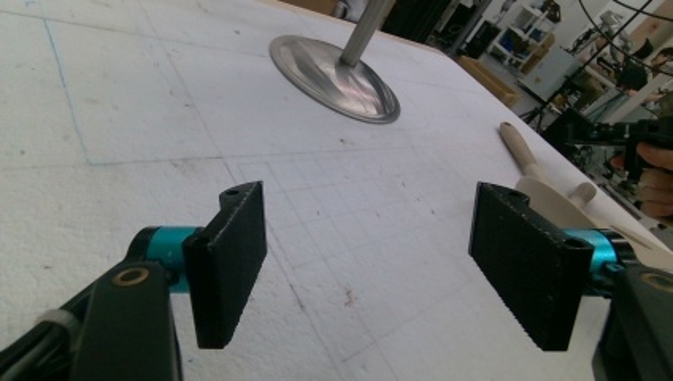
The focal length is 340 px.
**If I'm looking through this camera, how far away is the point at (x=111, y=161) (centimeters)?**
Somewhere near 16.3 centimeters.

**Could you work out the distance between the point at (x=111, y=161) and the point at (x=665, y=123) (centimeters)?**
About 50.9 centimeters, straight-line.

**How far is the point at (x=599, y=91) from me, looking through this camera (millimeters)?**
Roughly 3227 millimeters from the viewpoint.

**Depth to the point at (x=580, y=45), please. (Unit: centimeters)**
The point at (x=580, y=45) sits about 347.8 centimeters away.

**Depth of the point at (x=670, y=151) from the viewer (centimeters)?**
Maybe 36.3 centimeters.

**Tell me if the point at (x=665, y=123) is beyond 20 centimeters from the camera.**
yes

